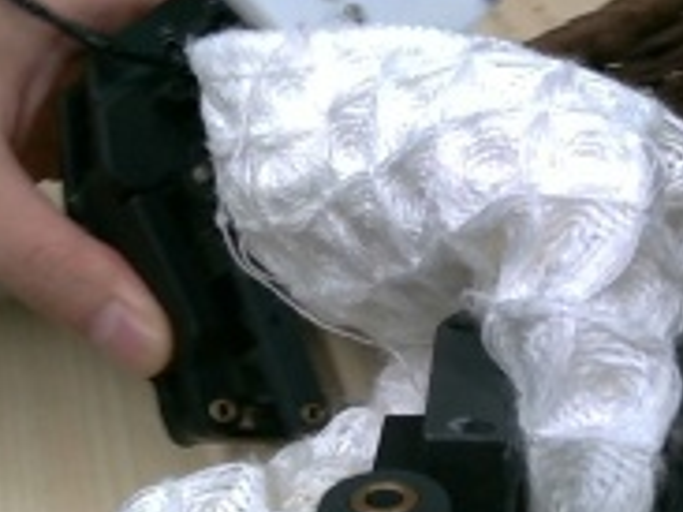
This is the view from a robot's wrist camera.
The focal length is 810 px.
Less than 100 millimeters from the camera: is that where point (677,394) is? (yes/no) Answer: yes
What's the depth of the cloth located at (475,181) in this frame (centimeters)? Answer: 8.7 centimeters
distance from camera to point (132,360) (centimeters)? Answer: 18.4 centimeters
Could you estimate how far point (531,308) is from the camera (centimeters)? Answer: 8.1 centimeters
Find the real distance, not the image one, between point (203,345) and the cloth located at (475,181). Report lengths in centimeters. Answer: 10.9 centimeters
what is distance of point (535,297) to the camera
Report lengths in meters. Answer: 0.081 meters
